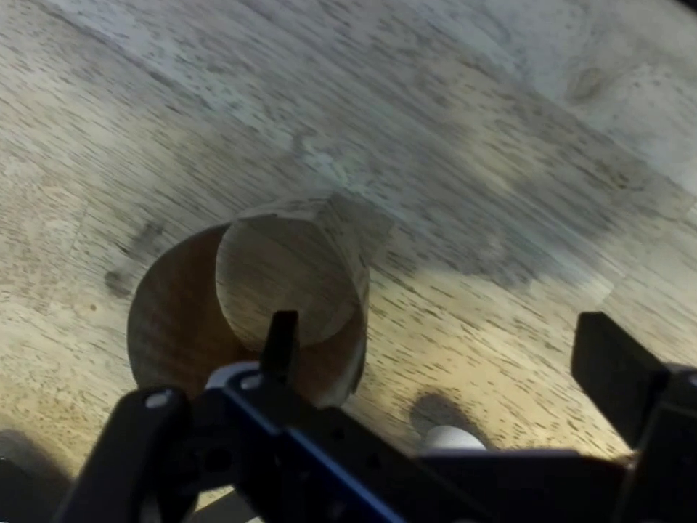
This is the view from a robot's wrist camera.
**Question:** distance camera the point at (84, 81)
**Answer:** ~201 millimetres.

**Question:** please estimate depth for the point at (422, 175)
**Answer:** ~192 millimetres.

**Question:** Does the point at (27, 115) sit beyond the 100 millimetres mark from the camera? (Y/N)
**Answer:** Y.

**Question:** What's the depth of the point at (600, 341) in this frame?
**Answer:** ~148 millimetres.

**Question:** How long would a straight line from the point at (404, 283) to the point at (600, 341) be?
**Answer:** ~77 millimetres.

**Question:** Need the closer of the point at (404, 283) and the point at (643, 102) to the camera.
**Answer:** The point at (643, 102).

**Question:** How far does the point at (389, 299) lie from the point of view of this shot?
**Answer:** ~210 millimetres.

